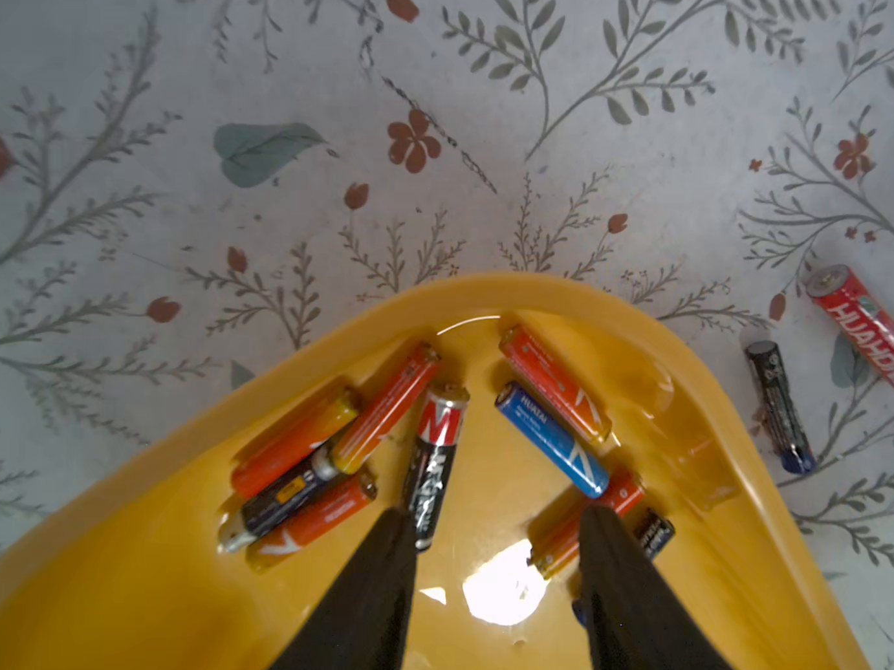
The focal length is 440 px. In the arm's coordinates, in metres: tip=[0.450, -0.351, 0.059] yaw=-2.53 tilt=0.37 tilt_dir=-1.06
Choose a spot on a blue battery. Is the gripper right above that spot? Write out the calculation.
Blue battery: at (550, 440)
Going straight down, the gripper lands at: (504, 432)
Offset right in the picture: about 0.014 m
Offset up in the picture: about 0.000 m
Picture right, in the arm's axes = (cos(yaw), sin(yaw)) = (cos(-2.53), sin(-2.53)) = (-0.819, -0.574)
Picture up, in the arm's axes = (-sin(yaw), cos(yaw)) = (0.574, -0.819)
Move = offset right * picture right + offset up * picture up = 0.014 * (-0.819, -0.574) + 0.000 * (0.574, -0.819) = (-0.011, -0.008) m
New position = tip + move = (0.450, -0.351) + (-0.011, -0.008) = (0.439, -0.359) m
Distance to move = sqrt((-0.011)^2 + (-0.008)^2) = 0.014 m
Lined up (within 0.02 m)? 0.014 < 0.02, so yes
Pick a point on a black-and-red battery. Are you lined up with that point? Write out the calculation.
Black-and-red battery: at (435, 457)
Going straight down, the gripper lands at: (504, 432)
Offset right in the picture: about -0.022 m
Offset up in the picture: about -0.003 m
Picture right, in the arm's axes = (cos(yaw), sin(yaw)) = (cos(-2.53), sin(-2.53)) = (-0.819, -0.574)
Picture up, in the arm's axes = (-sin(yaw), cos(yaw)) = (0.574, -0.819)
Move = offset right * picture right + offset up * picture up = -0.022 * (-0.819, -0.574) + (-0.003) * (0.574, -0.819) = (0.016, 0.015) m
New position = tip + move = (0.450, -0.351) + (0.016, 0.015) = (0.466, -0.336) m
Distance to move = sqrt(0.016^2 + 0.015^2) = 0.022 m
Lined up (within 0.02 m)? 0.022 >= 0.02, so no
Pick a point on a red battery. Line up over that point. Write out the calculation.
Red battery: at (873, 331)
Going straight down, the gripper lands at: (504, 432)
Offset right in the picture: about 0.122 m
Offset up in the picture: about 0.031 m
Picture right, in the arm's axes = (cos(yaw), sin(yaw)) = (cos(-2.53), sin(-2.53)) = (-0.819, -0.574)
Picture up, in the arm's axes = (-sin(yaw), cos(yaw)) = (0.574, -0.819)
Move = offset right * picture right + offset up * picture up = 0.122 * (-0.819, -0.574) + 0.031 * (0.574, -0.819) = (-0.082, -0.095) m
New position = tip + move = (0.450, -0.351) + (-0.082, -0.095) = (0.368, -0.446) m
Distance to move = sqrt((-0.082)^2 + (-0.095)^2) = 0.125 m
Already lined up (within 0.02 m)? 0.125 >= 0.02, so no
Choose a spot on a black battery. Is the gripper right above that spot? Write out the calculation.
Black battery: at (781, 407)
Going straight down, the gripper lands at: (504, 432)
Offset right in the picture: about 0.093 m
Offset up in the picture: about 0.007 m
Picture right, in the arm's axes = (cos(yaw), sin(yaw)) = (cos(-2.53), sin(-2.53)) = (-0.819, -0.574)
Picture up, in the arm's axes = (-sin(yaw), cos(yaw)) = (0.574, -0.819)
Move = offset right * picture right + offset up * picture up = 0.093 * (-0.819, -0.574) + 0.007 * (0.574, -0.819) = (-0.072, -0.059) m
New position = tip + move = (0.450, -0.351) + (-0.072, -0.059) = (0.378, -0.410) m
Distance to move = sqrt((-0.072)^2 + (-0.059)^2) = 0.093 m
Lined up (within 0.02 m)? 0.093 >= 0.02, so no
